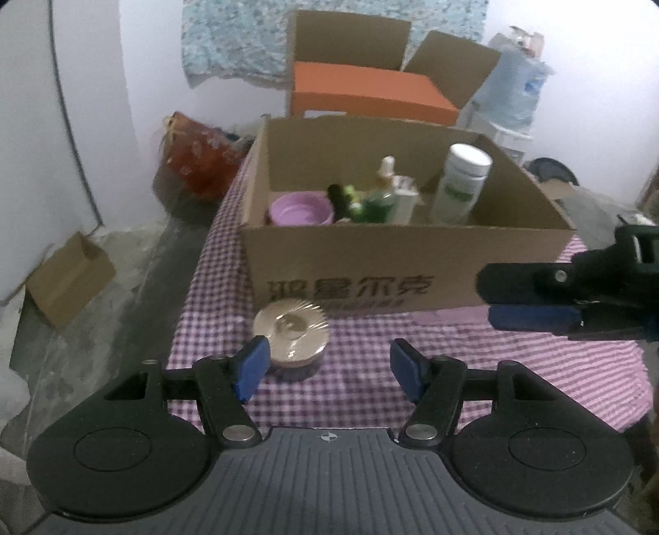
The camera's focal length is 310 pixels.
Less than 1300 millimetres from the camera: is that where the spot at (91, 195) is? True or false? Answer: True.
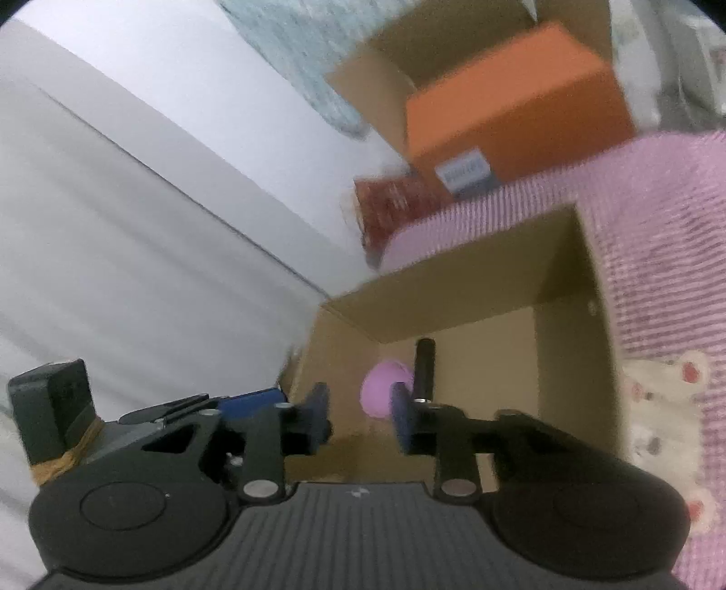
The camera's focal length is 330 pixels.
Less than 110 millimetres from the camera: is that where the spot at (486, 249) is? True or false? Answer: False.
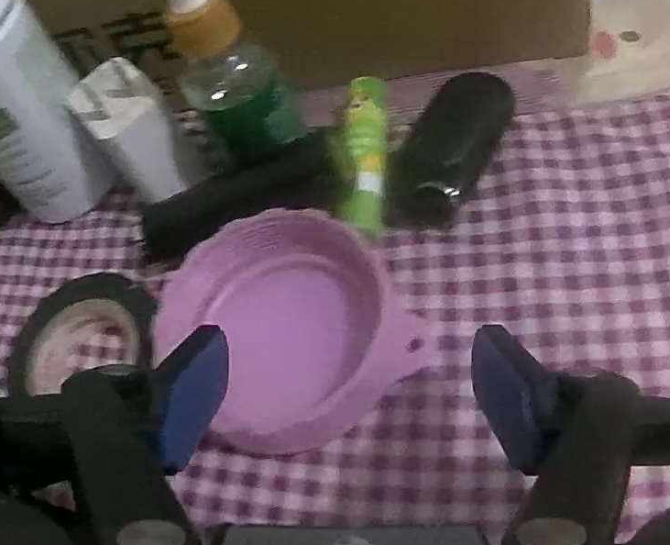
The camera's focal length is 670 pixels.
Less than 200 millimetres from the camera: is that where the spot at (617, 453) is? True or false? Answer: True.
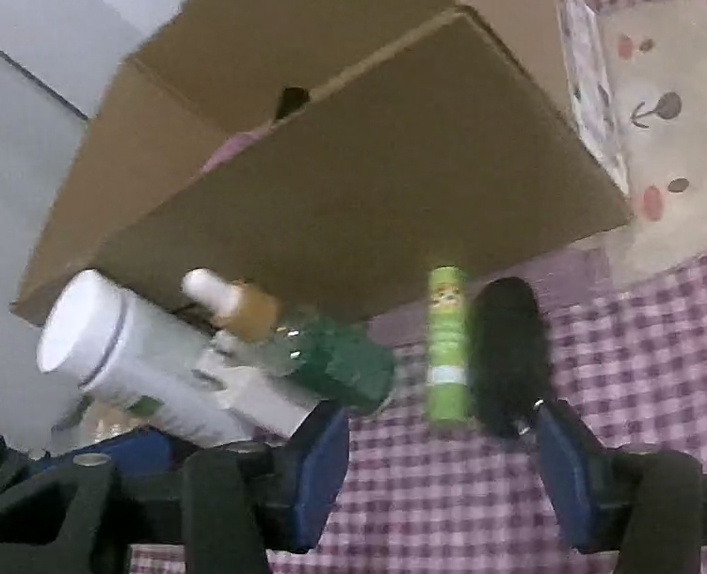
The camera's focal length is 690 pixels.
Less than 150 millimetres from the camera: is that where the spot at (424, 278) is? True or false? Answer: False.
